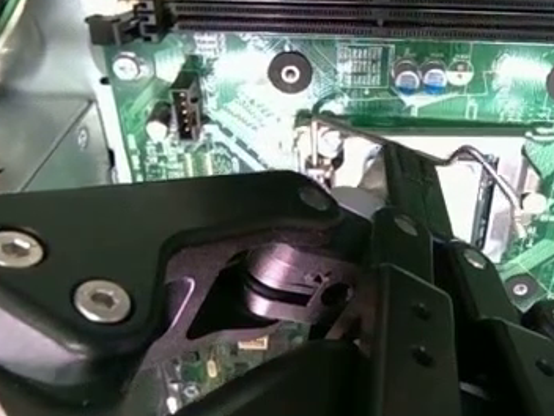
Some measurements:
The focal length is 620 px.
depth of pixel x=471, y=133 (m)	0.17
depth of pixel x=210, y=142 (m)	0.19
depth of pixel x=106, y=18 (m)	0.15
